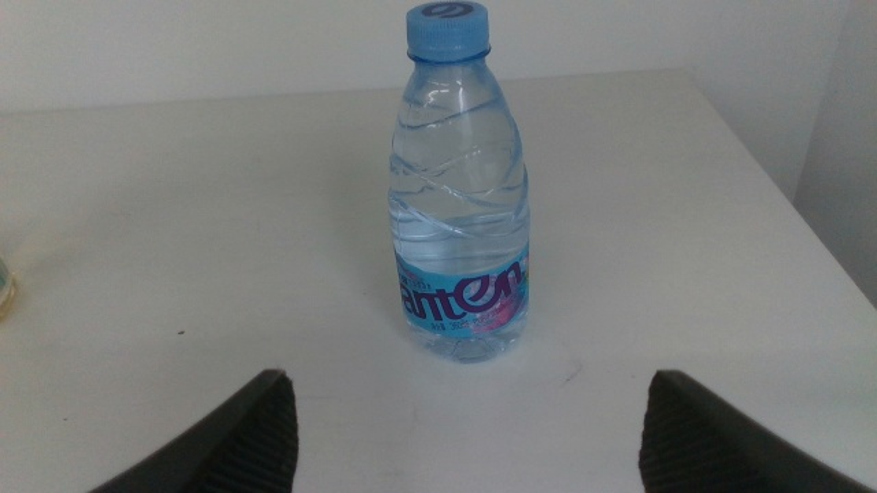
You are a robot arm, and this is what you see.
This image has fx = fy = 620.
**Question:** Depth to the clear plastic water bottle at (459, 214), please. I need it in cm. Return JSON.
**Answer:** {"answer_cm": 26.3}

